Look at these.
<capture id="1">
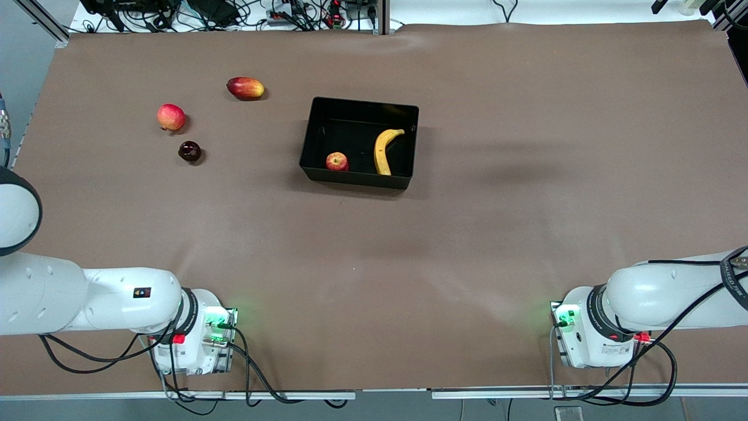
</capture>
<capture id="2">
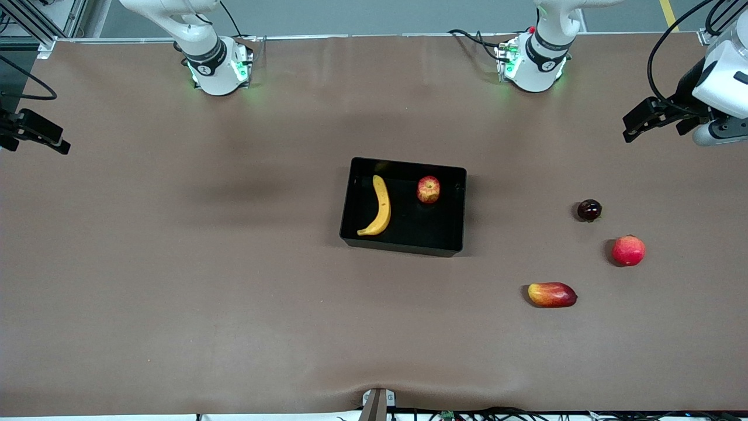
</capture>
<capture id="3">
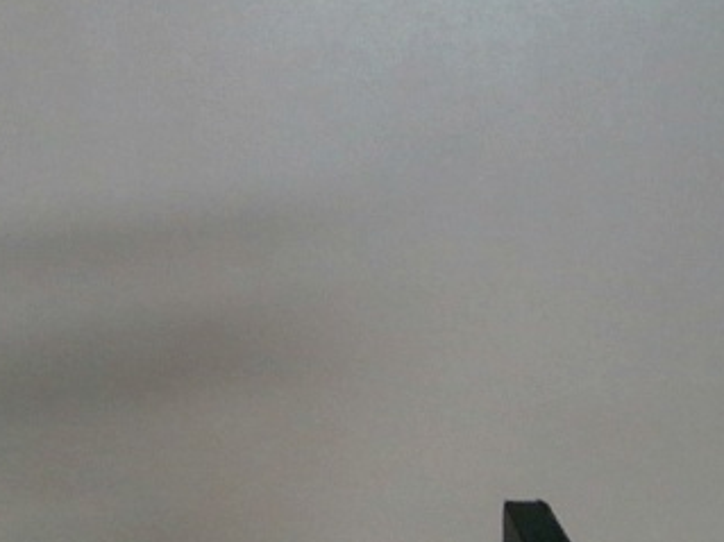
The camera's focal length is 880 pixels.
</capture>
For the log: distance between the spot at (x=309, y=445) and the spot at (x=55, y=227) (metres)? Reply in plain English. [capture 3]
Roughly 0.240 m in a straight line.
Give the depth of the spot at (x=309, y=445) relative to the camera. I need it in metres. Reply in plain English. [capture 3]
Close to 0.648 m.
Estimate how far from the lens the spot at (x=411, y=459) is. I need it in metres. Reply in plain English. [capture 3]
Maybe 0.655 m.
